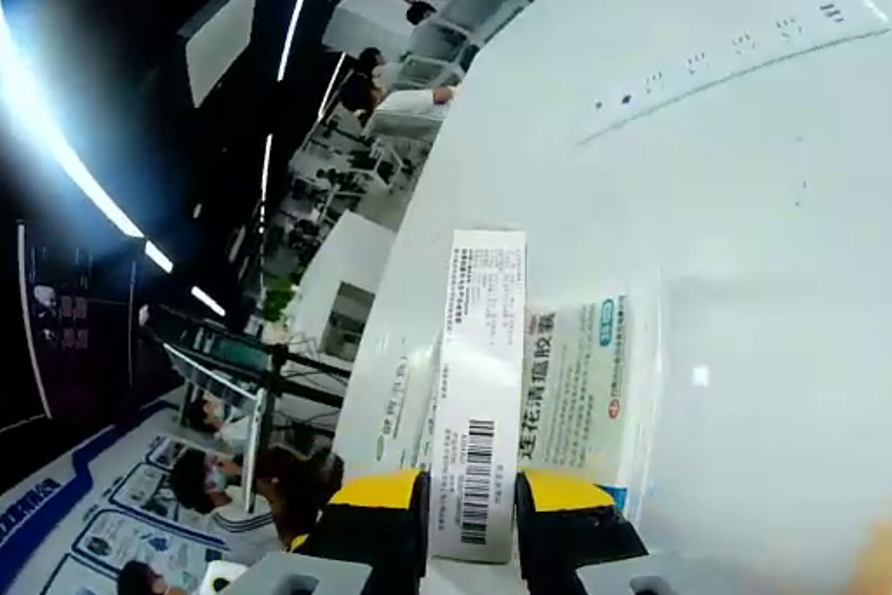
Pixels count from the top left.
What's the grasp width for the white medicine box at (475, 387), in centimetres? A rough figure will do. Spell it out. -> three centimetres
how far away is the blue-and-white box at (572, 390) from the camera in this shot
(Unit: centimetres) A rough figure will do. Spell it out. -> seventeen centimetres
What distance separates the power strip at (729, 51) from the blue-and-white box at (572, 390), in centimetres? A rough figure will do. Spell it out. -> twenty-six centimetres
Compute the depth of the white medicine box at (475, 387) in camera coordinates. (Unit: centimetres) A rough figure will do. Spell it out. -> twelve centimetres
